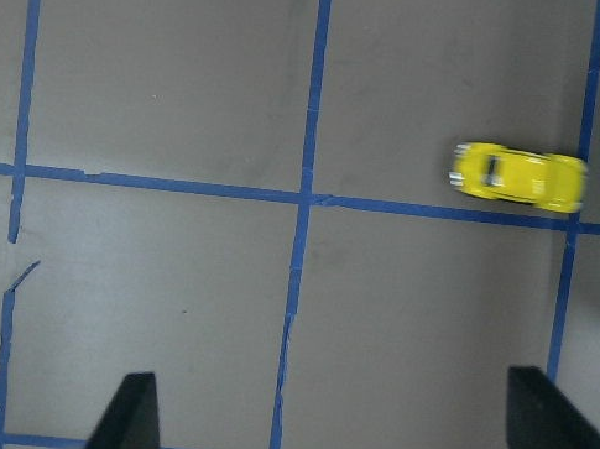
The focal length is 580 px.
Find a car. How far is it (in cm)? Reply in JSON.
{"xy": [490, 171], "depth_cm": 48.6}
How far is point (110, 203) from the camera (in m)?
0.498
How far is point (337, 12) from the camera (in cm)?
49.2
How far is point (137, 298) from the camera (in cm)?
50.5
